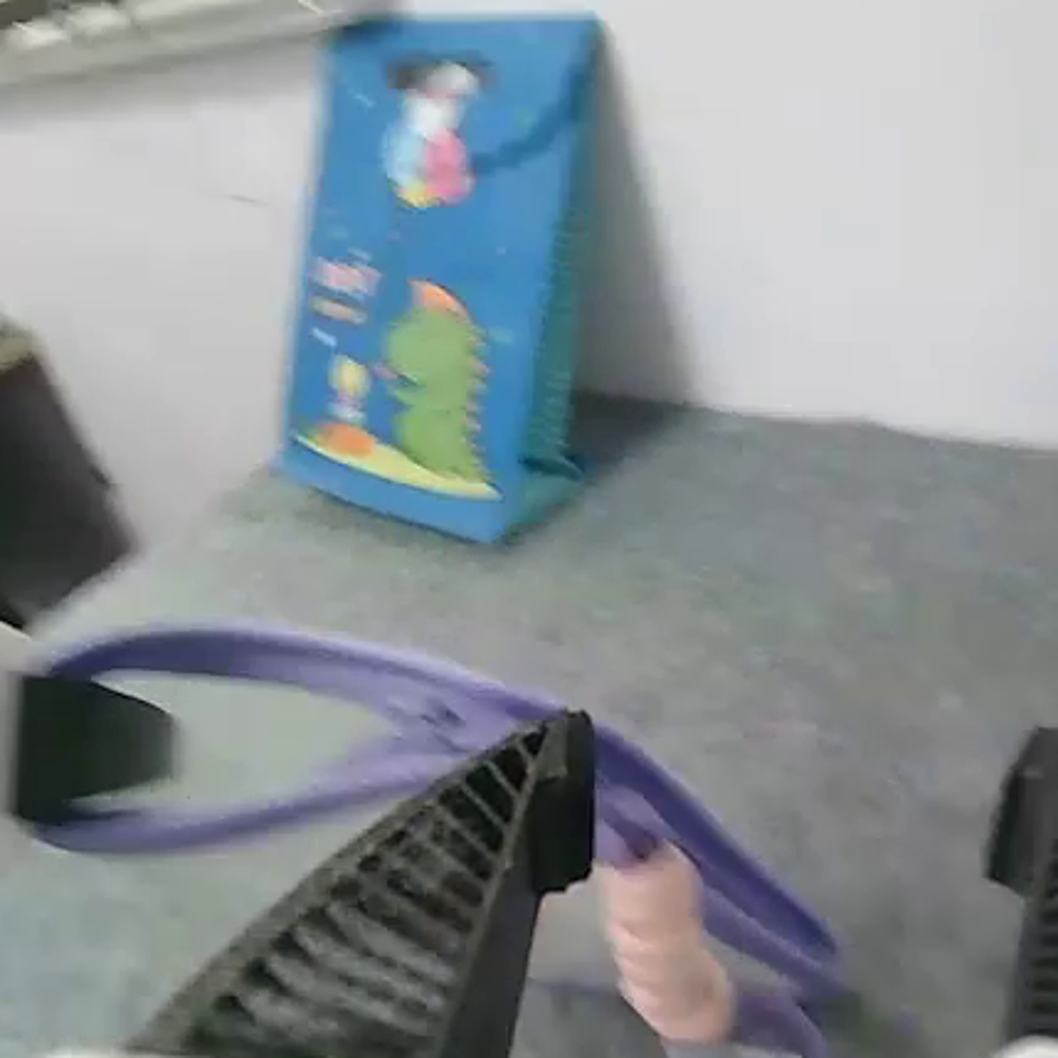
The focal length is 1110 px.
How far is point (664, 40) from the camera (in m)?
0.521
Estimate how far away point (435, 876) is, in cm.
9.3
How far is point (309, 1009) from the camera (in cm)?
7.8
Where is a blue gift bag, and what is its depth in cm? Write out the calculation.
Position in the image: (435, 311)
Edges: (429, 525), (447, 19)
Size in the image = √((447 − 429)² + (525 − 19)²) = 506 px
True size ≈ 26.2 cm
Depth = focal length × true size ÷ size in the image = 1110 × 26.2 ÷ 506 = 57.5 cm
